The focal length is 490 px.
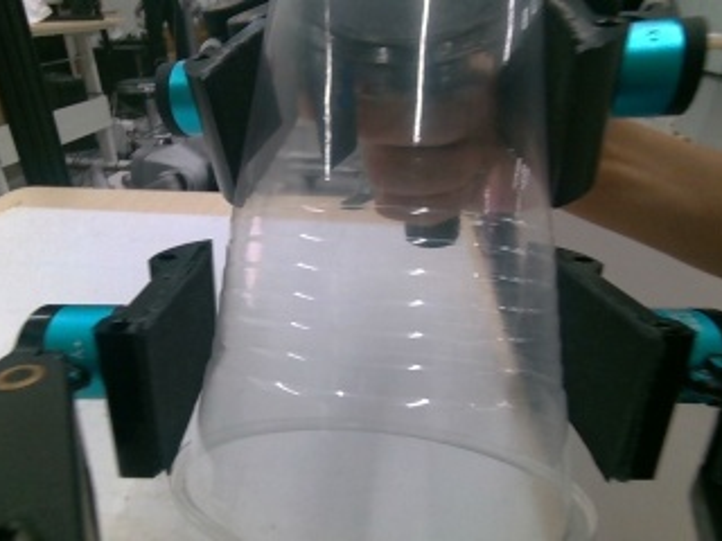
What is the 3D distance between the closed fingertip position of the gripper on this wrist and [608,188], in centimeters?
18.7

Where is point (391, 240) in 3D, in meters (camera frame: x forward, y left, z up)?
(0.089, -0.005, 0.006)

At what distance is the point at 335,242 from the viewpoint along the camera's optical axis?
0.292 ft

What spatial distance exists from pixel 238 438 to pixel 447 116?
69mm

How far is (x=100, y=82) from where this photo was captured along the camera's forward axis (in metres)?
3.125

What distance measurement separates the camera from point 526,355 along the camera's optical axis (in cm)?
8.7

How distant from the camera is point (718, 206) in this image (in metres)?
0.248

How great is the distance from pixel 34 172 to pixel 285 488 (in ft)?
4.755

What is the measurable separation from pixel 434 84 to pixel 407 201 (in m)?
0.022

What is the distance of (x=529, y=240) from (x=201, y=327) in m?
0.062

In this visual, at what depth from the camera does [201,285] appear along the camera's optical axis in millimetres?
93

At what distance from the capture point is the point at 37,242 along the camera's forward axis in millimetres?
467

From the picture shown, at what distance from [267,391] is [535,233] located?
0.056m

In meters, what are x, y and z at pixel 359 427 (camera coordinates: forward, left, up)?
(0.085, 0.000, -0.027)

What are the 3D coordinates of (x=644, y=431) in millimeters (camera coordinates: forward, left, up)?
(79, -44, -25)

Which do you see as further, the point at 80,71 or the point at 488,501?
the point at 80,71

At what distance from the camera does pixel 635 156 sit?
0.245 m

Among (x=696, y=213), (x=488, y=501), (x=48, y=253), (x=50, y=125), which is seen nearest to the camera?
(x=488, y=501)

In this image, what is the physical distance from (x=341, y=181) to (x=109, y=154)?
3114 mm

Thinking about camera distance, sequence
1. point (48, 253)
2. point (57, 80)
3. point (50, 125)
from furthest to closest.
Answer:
point (57, 80)
point (50, 125)
point (48, 253)

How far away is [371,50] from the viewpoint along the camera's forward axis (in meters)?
0.090

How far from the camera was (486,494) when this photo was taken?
0.272ft

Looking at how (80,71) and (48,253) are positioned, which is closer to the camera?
(48,253)

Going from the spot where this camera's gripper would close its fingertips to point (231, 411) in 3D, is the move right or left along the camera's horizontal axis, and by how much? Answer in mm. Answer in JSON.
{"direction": "left", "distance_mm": 25}

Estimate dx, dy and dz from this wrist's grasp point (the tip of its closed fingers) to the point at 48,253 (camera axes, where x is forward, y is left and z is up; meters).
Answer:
(0.336, 0.304, 0.023)

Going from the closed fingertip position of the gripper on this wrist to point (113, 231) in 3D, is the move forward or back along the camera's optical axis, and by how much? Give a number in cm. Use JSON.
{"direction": "forward", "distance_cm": 38.0}

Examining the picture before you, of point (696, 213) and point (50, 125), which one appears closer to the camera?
point (696, 213)
